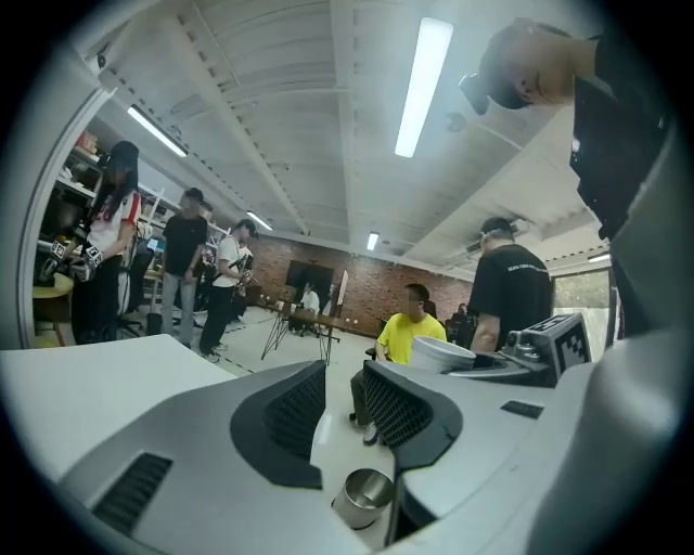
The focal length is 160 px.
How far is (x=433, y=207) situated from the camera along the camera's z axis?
2.46 meters

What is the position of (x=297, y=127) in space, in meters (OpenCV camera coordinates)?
(-0.575, -1.823, 1.531)

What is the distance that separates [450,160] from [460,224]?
1.53 meters

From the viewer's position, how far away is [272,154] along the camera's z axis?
6.678 feet

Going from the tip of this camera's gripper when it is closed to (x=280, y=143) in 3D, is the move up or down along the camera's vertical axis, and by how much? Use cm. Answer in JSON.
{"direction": "up", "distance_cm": 191.4}

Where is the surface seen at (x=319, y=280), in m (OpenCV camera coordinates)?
(-0.648, 0.067, 4.070)

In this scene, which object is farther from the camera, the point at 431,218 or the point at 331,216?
the point at 331,216

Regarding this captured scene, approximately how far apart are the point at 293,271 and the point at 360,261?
1.99 m

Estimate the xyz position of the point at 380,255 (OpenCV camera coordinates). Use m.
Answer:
(1.055, -0.676, 4.873)

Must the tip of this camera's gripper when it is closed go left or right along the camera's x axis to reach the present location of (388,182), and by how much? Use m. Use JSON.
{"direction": "right", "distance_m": 0.642}

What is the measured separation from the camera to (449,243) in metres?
3.44

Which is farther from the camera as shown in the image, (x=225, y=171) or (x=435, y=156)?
(x=225, y=171)

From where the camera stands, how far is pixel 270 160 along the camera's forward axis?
2192 millimetres

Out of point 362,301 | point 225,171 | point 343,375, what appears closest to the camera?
point 343,375

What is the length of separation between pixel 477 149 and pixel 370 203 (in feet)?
6.30

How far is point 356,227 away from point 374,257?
126.5cm

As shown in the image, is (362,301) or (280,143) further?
(362,301)

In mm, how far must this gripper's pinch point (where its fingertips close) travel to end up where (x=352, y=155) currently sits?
2208

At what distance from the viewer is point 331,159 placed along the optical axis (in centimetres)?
201.7

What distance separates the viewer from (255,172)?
8.326 feet

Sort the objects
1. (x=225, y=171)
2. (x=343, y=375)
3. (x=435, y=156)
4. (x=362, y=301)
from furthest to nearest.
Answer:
(x=362, y=301) → (x=225, y=171) → (x=343, y=375) → (x=435, y=156)

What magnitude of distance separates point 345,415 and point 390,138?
2894mm

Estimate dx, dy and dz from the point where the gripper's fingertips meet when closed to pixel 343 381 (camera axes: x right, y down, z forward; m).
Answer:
(-0.034, 1.286, 1.803)

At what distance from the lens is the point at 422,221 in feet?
9.78

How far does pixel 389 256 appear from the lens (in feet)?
15.92

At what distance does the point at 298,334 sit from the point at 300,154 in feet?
10.67

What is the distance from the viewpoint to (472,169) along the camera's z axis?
1476mm
